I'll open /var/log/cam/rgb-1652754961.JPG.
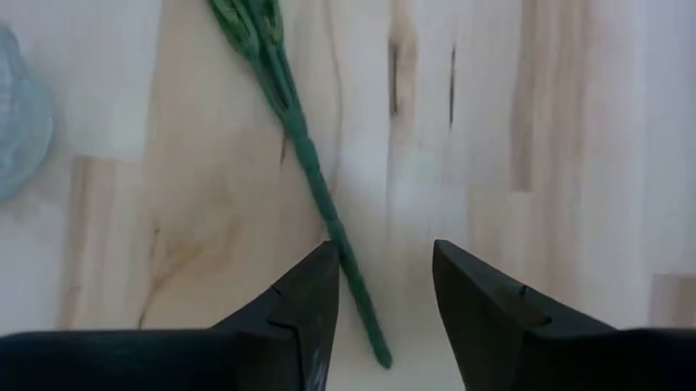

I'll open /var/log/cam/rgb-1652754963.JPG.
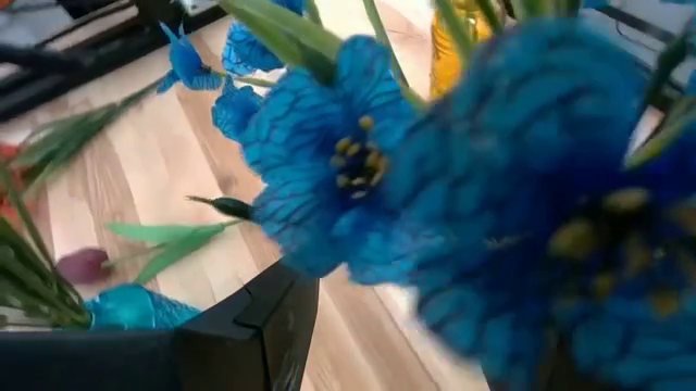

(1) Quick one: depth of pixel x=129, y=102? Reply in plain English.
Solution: From where the picture was taken, pixel x=129, y=102 is about 0.469 m away.
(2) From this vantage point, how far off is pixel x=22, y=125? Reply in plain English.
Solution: Pixel x=22, y=125 appears at a camera distance of 0.482 m.
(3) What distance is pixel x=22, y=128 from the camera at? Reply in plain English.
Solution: Pixel x=22, y=128 lies at roughly 0.478 m from the camera.
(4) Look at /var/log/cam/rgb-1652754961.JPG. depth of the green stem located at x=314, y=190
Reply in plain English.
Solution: The image puts the green stem located at x=314, y=190 at a depth of 0.116 m.
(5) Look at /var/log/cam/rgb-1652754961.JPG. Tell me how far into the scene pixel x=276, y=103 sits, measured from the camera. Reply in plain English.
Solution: The distance between the lens and pixel x=276, y=103 is 0.116 m.
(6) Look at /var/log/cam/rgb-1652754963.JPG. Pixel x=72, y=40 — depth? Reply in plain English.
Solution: Pixel x=72, y=40 lies at roughly 0.544 m from the camera.
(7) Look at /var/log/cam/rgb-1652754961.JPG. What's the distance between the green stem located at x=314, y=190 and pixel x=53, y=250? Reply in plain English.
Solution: The 3D distance between the green stem located at x=314, y=190 and pixel x=53, y=250 comes to 0.081 m.
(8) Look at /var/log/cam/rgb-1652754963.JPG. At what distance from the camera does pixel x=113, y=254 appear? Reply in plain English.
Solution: As far as I can tell, pixel x=113, y=254 is 0.352 m from the camera.
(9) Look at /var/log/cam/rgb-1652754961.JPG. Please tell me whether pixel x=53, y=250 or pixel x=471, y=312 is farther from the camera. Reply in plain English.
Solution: Of pixel x=53, y=250 and pixel x=471, y=312, the one sitting further away is pixel x=53, y=250.
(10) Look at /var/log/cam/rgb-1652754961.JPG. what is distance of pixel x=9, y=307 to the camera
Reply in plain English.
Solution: Pixel x=9, y=307 sits 0.104 m from the camera.
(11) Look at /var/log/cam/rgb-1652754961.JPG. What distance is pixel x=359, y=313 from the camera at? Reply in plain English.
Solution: The z-distance from the camera to pixel x=359, y=313 is 0.116 m.
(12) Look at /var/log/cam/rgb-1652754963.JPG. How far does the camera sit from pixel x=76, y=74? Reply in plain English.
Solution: Measured from the camera, pixel x=76, y=74 is 0.494 m away.
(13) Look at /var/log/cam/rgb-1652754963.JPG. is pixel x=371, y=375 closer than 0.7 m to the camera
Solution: Yes.
